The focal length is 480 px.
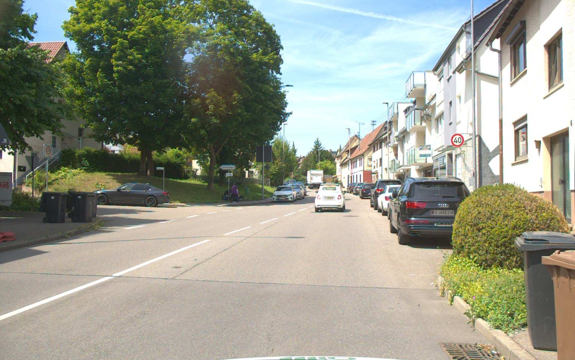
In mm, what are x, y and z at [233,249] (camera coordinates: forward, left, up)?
(11351, 1373, -1612)

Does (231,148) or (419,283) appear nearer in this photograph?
(419,283)

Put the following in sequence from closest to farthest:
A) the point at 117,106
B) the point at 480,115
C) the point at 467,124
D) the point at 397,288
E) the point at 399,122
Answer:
the point at 397,288, the point at 480,115, the point at 467,124, the point at 117,106, the point at 399,122

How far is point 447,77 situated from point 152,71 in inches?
854

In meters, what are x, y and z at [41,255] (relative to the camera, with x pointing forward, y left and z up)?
(10.17, 5.27, -1.57)

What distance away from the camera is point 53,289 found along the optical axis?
6923 mm

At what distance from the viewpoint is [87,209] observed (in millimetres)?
17579

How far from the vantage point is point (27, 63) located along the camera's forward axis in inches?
678

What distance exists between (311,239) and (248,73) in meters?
26.8

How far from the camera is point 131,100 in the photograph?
35.3m

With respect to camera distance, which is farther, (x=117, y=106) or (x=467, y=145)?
(x=117, y=106)

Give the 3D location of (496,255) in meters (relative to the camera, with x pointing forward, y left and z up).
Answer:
(6.51, -2.76, -1.00)

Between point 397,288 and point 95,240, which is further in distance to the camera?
point 95,240

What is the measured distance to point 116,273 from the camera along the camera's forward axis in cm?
828

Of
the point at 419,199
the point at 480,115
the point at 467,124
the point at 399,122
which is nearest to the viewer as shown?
the point at 419,199

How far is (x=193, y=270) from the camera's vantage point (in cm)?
854

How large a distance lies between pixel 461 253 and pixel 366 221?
40.9 feet

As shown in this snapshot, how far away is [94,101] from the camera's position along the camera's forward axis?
35.1 meters

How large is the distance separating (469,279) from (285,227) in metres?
11.3

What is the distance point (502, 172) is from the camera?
18529 mm

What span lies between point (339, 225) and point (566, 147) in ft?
25.9

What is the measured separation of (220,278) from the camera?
793 cm

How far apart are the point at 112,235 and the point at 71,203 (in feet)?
13.1
